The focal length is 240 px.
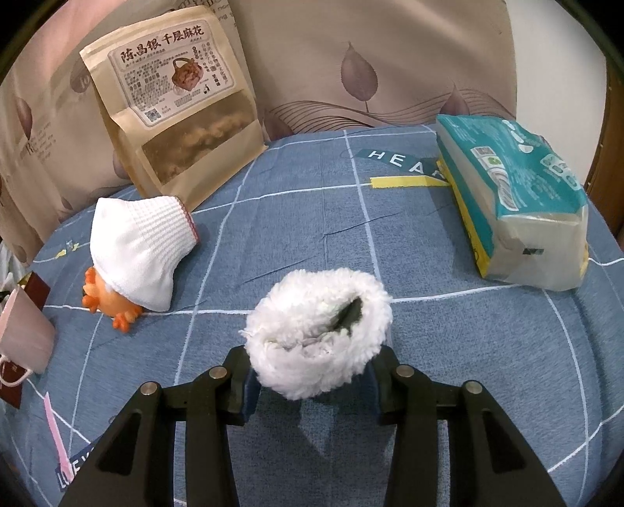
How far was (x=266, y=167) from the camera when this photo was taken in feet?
0.867

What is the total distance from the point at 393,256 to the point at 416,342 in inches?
2.38

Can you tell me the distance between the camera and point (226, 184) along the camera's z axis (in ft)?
0.853

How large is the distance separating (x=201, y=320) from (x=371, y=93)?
13.86 inches

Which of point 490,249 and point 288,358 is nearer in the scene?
point 288,358

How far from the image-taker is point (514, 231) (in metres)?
0.090

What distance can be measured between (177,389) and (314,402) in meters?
0.063

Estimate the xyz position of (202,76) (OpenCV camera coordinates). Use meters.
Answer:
(-0.123, -0.214, 0.189)

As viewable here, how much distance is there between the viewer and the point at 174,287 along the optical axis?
166 mm

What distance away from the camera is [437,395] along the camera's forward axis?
0.218 feet

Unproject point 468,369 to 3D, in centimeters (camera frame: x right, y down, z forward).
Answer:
(8.1, 5.4, 9.5)

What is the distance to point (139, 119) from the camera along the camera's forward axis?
150 millimetres

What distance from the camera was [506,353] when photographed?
0.093 metres

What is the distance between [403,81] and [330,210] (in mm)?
252

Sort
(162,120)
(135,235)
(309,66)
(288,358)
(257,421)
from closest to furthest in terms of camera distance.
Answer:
1. (288,358)
2. (257,421)
3. (135,235)
4. (162,120)
5. (309,66)

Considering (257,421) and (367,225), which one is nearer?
(257,421)

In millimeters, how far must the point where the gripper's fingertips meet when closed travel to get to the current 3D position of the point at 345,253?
58

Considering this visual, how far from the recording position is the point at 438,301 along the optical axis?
124 mm

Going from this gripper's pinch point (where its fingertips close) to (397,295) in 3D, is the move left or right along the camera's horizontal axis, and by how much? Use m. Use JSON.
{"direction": "right", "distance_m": 0.049}

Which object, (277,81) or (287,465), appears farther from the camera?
(277,81)

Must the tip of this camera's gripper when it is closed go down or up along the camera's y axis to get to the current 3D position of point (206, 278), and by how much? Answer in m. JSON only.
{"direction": "up", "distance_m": 0.026}

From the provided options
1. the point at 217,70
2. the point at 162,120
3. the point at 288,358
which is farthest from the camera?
the point at 217,70

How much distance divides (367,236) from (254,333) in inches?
4.32

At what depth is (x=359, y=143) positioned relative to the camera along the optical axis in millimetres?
266

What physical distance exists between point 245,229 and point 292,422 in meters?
0.151

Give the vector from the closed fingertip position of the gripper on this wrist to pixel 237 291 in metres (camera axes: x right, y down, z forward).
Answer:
(-0.050, -0.019, 0.024)

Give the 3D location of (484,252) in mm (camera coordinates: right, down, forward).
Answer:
(103, -7, 116)
